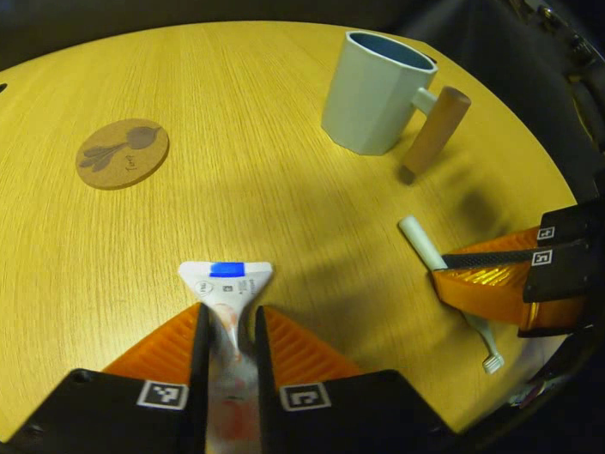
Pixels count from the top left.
1. Which is further off, the white toothpaste tube at pixel <226, 291> or the point at <190, 120>?
the point at <190, 120>
2. Camera distance of the toothbrush at pixel <422, 241>?
about 193 millimetres
3. I'm trying to tell which is farther from the camera, the round cork coaster at pixel <121, 154> or the point at <50, 232>.
the round cork coaster at pixel <121, 154>
4. Looking at this photo, what's the depth of the round yellow wooden table at pixel <29, 248>?
about 125 millimetres
